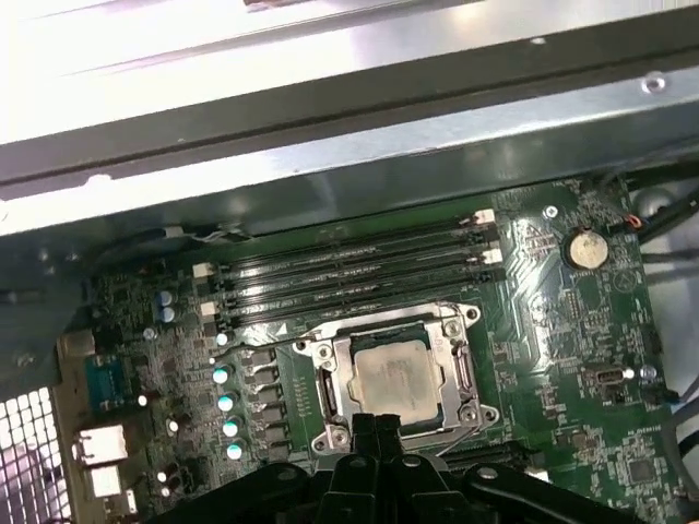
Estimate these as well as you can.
Question: How much distance separates the camera from the coin battery @ <587, 247>?
Answer: Approx. 227mm.

Question: How much distance separates the camera from point <435, 71>?
Answer: Approx. 87mm.

Question: How much distance separates the camera from point <533, 409>?
Answer: Approx. 233mm.

Question: How much distance separates the camera from point <499, 62>?
Answer: Approx. 86mm.

Question: How much distance separates the camera from point <335, 275>?
Answer: Approx. 236mm.

